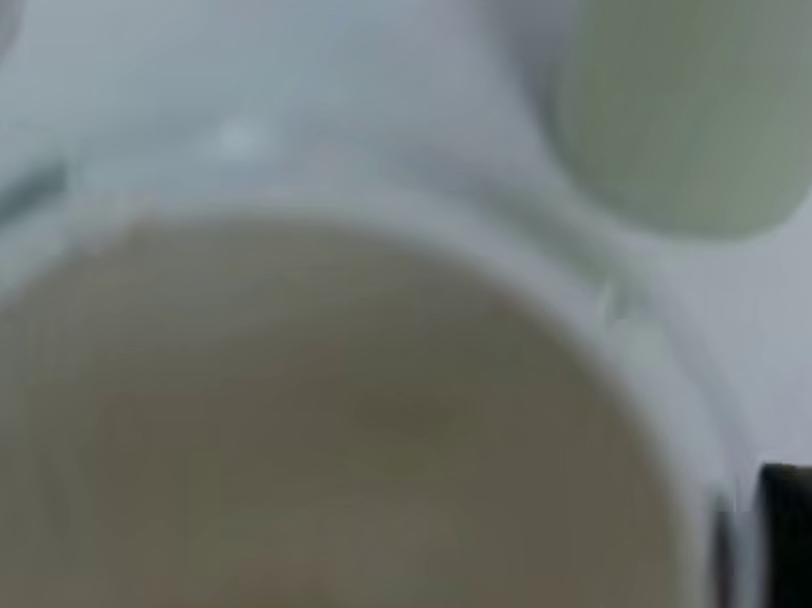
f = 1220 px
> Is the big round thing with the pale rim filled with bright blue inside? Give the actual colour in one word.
Brown
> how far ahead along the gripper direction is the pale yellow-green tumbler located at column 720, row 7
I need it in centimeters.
10 cm.
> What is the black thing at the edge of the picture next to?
The large round pale-rimmed object
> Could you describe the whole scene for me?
This is a very blurry close-up in which a large round object with a pale rim and a dull interior fills much of the view. A smooth pale object with a rounded end sits behind it on a light greyish surface. Part of something dark shows at the lower right edge.
